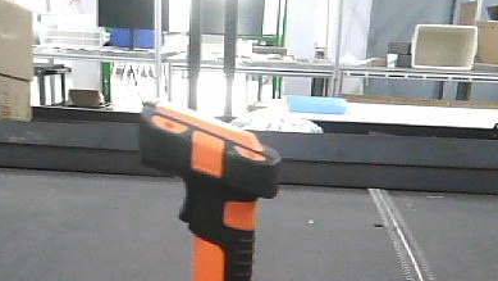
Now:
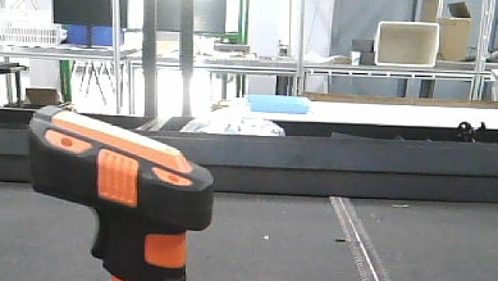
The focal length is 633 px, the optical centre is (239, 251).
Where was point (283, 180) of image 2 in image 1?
[326, 178]
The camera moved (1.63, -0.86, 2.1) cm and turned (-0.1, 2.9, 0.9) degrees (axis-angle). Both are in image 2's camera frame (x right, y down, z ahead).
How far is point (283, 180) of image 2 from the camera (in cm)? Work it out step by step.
Same point in image 1: (326, 178)
Lens distortion: small
With the camera's turn undone = (326, 178) rotated by (0.1, -2.9, -0.9) degrees = (292, 176)
Shift in x = 292 − 283 = 9 px, too small to triangulate
Estimated depth ≈ 94.8 cm
